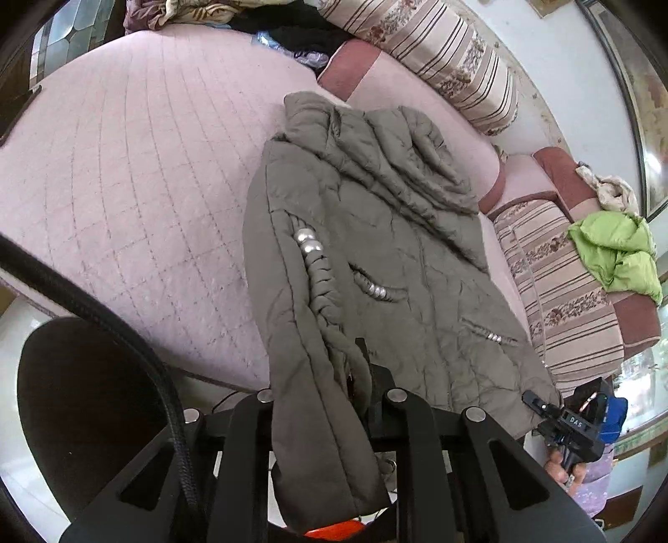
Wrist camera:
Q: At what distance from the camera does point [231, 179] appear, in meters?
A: 0.239 m
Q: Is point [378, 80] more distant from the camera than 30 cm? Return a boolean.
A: true
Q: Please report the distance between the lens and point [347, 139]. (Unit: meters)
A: 0.300 m
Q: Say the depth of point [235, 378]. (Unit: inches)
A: 6.8 in
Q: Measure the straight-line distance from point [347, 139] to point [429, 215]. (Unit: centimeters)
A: 15.6 cm
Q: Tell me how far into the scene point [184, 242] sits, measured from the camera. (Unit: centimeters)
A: 18.5 cm
